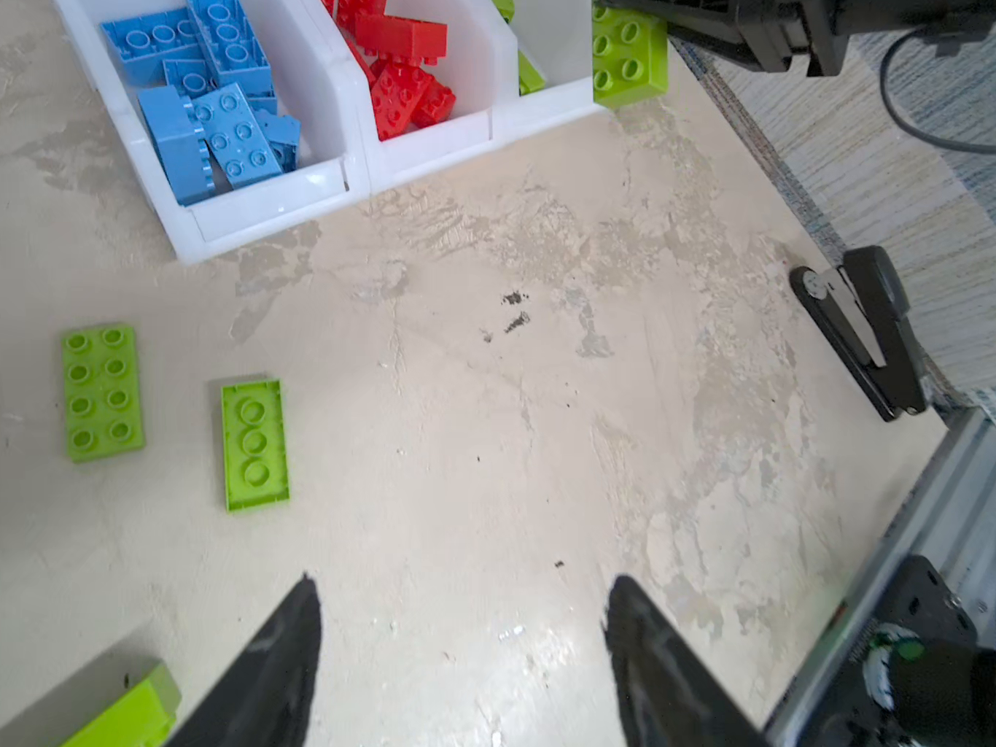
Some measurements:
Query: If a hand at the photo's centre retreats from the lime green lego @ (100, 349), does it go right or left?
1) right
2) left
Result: 1)
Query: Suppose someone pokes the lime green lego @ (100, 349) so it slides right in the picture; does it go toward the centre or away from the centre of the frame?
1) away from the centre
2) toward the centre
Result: 2)
